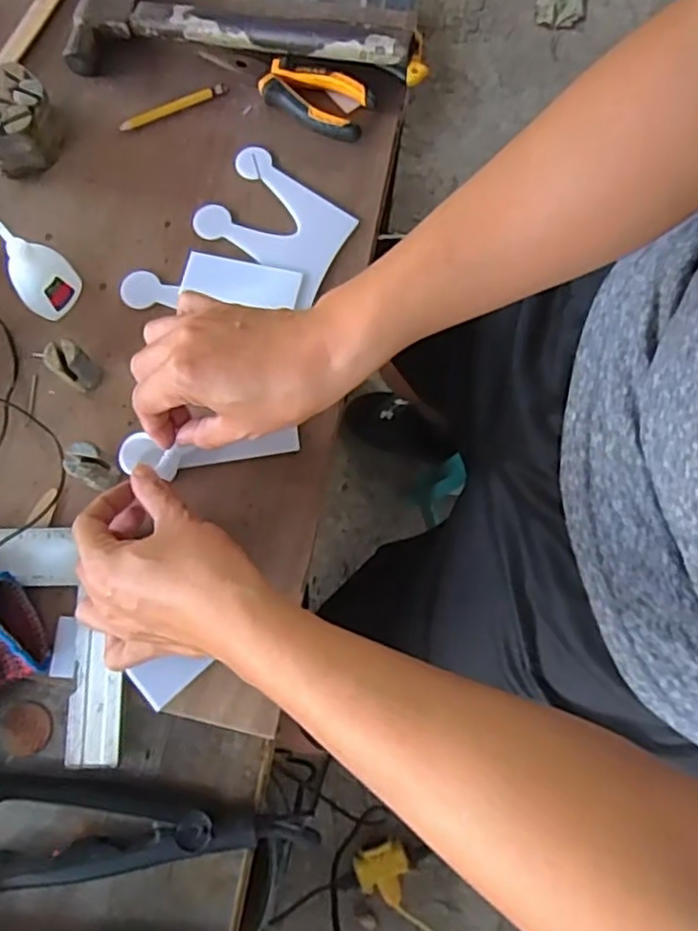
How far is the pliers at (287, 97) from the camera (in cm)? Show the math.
Edges: (200, 55), (359, 123)
Actual size parallel to the image plane ≈ 14.6 cm
Size in pixels = sqrt((359 - 200)^2 + (123 - 55)^2) = 173 px
Focal length ≈ 690 px
Depth = focal length * actual size / size in pixels = 690 * 14.6 / 173 = 58.2 cm
